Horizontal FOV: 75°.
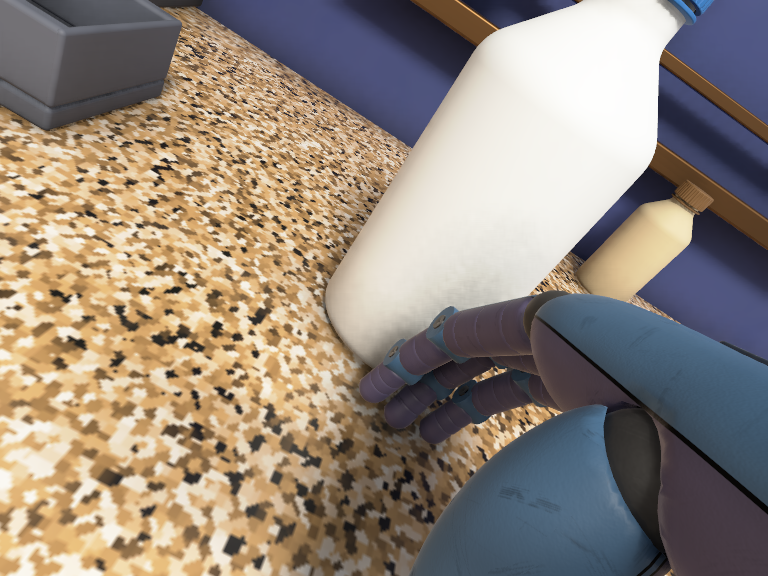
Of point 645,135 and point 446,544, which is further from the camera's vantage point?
point 645,135

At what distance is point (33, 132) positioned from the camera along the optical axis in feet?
0.833

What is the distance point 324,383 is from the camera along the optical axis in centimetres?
23.2

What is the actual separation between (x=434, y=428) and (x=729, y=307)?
0.571m

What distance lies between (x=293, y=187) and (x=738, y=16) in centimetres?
45.7

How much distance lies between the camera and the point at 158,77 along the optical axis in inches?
13.07

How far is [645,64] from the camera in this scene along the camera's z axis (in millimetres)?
186

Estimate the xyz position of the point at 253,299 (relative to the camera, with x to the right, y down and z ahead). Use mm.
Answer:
(-65, 6, 249)

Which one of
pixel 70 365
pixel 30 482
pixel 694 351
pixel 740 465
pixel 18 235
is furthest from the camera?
pixel 18 235

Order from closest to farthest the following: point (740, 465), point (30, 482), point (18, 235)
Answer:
point (740, 465) → point (30, 482) → point (18, 235)

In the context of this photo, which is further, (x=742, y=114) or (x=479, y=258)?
(x=742, y=114)

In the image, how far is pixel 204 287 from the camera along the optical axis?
23.7 cm

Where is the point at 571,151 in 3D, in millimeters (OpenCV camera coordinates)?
(69, -50, 184)

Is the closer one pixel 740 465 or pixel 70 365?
pixel 740 465

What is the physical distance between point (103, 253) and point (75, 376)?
6.8 cm

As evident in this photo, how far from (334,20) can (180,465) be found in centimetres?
50.1

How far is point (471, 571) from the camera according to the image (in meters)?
0.081

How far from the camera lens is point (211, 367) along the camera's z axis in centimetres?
20.5

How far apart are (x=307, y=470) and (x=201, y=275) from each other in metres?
0.108

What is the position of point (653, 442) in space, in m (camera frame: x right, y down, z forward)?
(0.042, 0.024, 0.077)

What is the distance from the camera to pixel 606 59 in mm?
181

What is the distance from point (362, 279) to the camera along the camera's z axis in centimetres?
24.3

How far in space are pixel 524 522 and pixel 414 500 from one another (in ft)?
0.466
